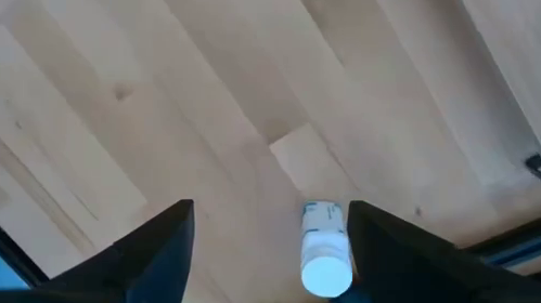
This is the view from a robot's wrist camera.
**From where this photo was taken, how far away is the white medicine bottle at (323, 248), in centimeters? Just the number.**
27.8

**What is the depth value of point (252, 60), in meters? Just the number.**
0.308

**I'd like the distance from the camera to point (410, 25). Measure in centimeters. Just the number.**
29.1

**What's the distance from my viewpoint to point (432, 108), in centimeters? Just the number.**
31.2

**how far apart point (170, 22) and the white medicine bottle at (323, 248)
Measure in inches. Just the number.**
9.0

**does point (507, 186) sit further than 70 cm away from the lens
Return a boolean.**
False

